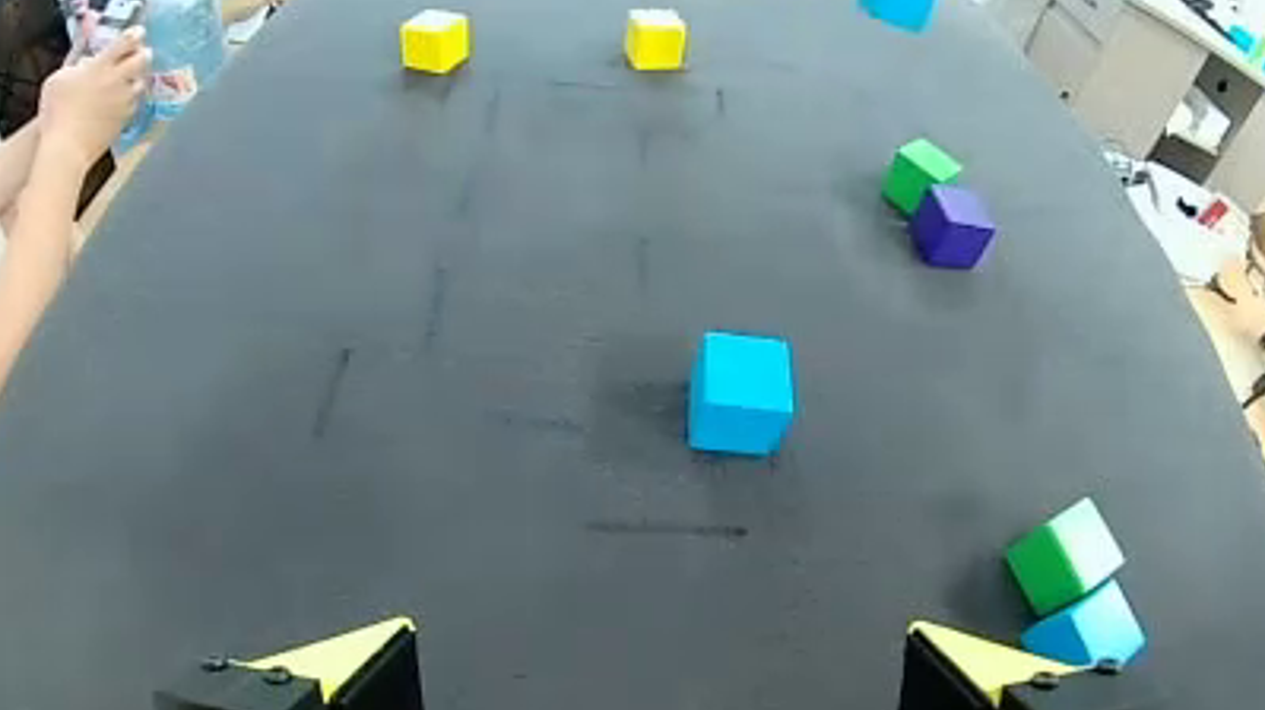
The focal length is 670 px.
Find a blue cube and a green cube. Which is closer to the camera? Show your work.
Blue cube: at (743, 381), depth: about 22.2 cm
Green cube: at (1066, 556), depth: about 20.1 cm
Comparison: 20.1 < 22.2
Closer: green cube
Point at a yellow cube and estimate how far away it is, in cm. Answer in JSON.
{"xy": [432, 39], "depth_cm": 34.3}
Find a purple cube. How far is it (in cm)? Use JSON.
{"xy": [949, 229], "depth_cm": 29.8}
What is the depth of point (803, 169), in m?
0.348
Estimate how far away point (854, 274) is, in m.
0.305
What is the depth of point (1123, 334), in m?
0.319
